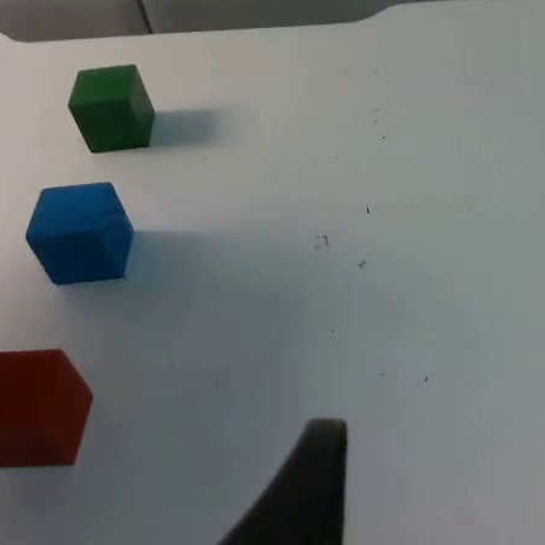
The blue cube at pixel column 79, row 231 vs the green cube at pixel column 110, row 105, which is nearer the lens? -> blue cube
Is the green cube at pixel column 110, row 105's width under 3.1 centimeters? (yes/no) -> no
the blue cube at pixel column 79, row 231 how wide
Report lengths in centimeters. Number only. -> 7
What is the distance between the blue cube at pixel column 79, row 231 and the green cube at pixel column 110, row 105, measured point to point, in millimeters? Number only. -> 150
